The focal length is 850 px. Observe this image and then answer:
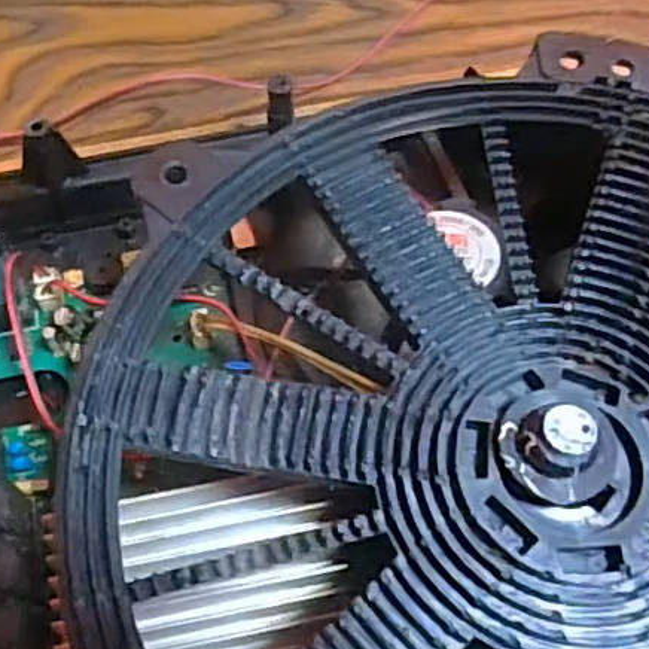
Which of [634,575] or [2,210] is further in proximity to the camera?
[2,210]

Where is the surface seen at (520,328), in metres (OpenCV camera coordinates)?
(0.050, 0.001, 0.222)

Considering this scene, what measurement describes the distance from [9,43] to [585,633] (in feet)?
1.089

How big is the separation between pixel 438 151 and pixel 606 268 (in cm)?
9.1

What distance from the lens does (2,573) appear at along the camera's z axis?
226mm

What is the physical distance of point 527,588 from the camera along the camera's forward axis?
0.629 ft

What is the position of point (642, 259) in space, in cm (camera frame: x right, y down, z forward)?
(8.3, -1.7, 23.1)

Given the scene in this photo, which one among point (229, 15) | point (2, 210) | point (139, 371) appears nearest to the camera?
point (139, 371)

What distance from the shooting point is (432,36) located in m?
0.375

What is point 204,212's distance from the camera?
0.747 feet

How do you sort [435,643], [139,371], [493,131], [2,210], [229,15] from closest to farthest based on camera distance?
1. [435,643]
2. [139,371]
3. [493,131]
4. [2,210]
5. [229,15]

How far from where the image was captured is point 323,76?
14.18 inches

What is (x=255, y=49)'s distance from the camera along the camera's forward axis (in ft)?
1.214

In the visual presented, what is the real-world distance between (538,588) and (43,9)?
0.331 m

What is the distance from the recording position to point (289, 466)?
0.202 metres

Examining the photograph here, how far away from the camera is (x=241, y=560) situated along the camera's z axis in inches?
7.54

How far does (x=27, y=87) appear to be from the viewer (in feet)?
1.181

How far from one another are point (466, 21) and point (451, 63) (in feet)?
0.099

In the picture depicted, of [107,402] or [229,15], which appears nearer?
[107,402]

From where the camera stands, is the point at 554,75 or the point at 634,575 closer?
the point at 634,575

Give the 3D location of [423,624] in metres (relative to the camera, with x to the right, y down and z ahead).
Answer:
(0.021, 0.066, 0.186)

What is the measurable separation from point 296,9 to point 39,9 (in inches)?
4.67

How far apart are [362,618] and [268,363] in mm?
91
